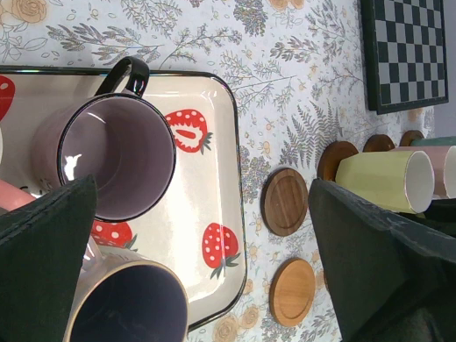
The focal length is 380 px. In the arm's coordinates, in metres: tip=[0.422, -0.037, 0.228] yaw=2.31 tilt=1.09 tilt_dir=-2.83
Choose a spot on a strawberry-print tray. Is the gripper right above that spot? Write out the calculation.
Strawberry-print tray: at (187, 233)
Spot straight below the gripper: (47, 176)
Offset right in the image ≈ 0.146 m
Offset up in the image ≈ -0.063 m
Image right, in the arm's axes = (cos(yaw), sin(yaw)) = (cos(2.31), sin(2.31)) = (-0.674, 0.739)
Image up, in the arm's axes = (-sin(yaw), cos(yaw)) = (-0.739, -0.674)
Move = offset right * image right + offset up * image up = 0.146 * (-0.674, 0.739) + (-0.063) * (-0.739, -0.674) = (-0.052, 0.150) m
Target = tip + move = (0.422, -0.037) + (-0.052, 0.150) = (0.370, 0.113) m
Distance to move = sqrt((-0.052)^2 + 0.150^2) = 0.159 m
Lined up (within 0.02 m)? 0.159 >= 0.02, so no
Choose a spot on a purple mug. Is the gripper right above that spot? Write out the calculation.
Purple mug: at (104, 138)
Spot straight below the gripper: (47, 176)
Offset right in the image ≈ 0.047 m
Offset up in the image ≈ 0.034 m
Image right, in the arm's axes = (cos(yaw), sin(yaw)) = (cos(2.31), sin(2.31)) = (-0.674, 0.739)
Image up, in the arm's axes = (-sin(yaw), cos(yaw)) = (-0.739, -0.674)
Move = offset right * image right + offset up * image up = 0.047 * (-0.674, 0.739) + 0.034 * (-0.739, -0.674) = (-0.057, 0.012) m
Target = tip + move = (0.422, -0.037) + (-0.057, 0.012) = (0.365, -0.025) m
Distance to move = sqrt((-0.057)^2 + 0.012^2) = 0.058 m
Lined up (within 0.02 m)? 0.058 >= 0.02, so no
